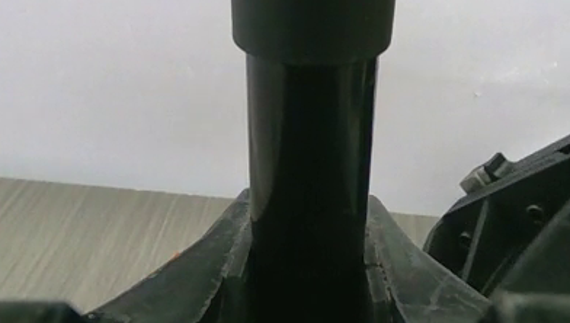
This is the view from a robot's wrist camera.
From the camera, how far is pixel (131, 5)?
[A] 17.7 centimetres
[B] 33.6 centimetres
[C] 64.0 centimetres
C
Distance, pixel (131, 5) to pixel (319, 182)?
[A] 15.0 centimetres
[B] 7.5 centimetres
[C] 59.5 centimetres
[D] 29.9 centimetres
C
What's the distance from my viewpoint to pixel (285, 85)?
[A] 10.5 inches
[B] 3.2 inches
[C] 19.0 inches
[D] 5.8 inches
B
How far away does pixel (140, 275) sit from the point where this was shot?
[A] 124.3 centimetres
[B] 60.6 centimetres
B
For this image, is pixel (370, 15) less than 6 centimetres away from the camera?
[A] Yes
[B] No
B
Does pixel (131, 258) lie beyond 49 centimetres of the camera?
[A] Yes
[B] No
A
